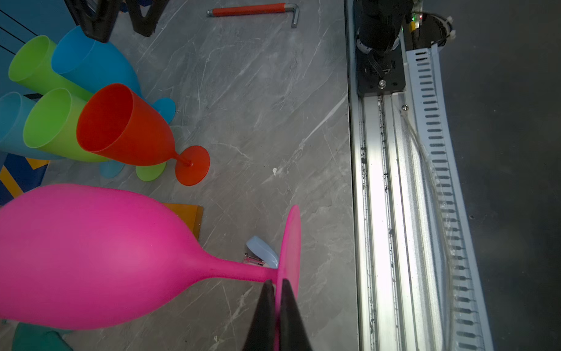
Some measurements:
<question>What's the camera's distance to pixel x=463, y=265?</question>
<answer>About 25.7 cm from the camera.</answer>
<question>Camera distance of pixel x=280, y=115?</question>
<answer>That's 37.2 cm.</answer>
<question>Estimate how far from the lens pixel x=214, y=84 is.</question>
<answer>The depth is 43.1 cm.</answer>
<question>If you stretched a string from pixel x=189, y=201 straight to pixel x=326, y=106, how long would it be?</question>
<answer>Roughly 29.0 cm.</answer>
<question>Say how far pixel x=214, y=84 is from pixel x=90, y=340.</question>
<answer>48.7 cm or so.</answer>
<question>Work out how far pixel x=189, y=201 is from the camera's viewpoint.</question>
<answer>It's roughly 37.2 cm from the lens.</answer>
